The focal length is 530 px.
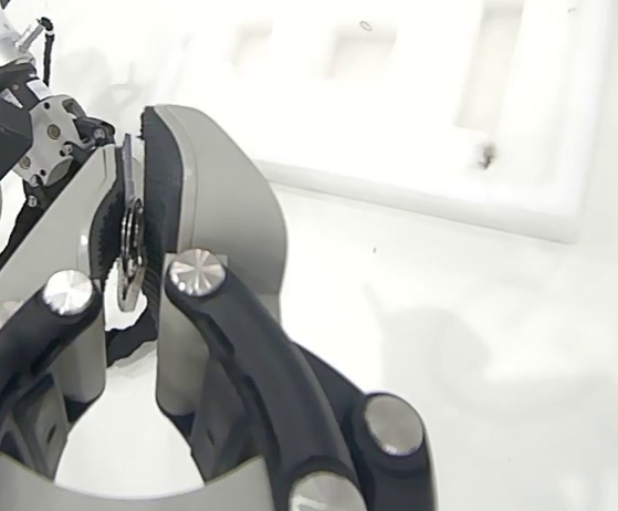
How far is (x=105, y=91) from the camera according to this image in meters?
0.498

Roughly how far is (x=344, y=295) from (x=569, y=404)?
0.130 meters

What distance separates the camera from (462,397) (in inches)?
13.66

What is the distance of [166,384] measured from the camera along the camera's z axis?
0.095 metres

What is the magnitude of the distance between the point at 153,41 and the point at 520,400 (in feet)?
1.375

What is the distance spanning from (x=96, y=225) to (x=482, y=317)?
293 millimetres

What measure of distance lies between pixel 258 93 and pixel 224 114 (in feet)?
0.101

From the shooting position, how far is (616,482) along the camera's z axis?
0.318 meters

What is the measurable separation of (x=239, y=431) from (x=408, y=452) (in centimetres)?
2.2

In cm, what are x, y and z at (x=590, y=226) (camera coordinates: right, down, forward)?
(15.6, -1.8, 34.7)

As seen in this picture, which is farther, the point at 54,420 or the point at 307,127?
the point at 307,127

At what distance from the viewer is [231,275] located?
0.088 meters

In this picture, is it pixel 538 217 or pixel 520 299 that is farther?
pixel 520 299

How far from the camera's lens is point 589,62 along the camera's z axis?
0.334 metres

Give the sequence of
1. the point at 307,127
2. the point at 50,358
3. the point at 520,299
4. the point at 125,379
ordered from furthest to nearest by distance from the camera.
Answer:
the point at 125,379 > the point at 307,127 > the point at 520,299 > the point at 50,358

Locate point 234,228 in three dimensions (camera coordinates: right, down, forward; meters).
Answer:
(-0.014, -0.005, 0.099)

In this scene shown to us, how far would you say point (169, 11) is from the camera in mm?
496

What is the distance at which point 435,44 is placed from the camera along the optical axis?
37.0 cm

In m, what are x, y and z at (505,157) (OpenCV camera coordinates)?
(0.111, -0.057, 0.336)

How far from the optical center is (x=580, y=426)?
0.328 metres

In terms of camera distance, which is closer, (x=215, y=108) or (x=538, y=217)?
(x=538, y=217)

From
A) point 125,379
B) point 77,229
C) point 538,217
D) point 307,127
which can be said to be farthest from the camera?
point 125,379

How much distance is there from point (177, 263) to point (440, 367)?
0.289 metres
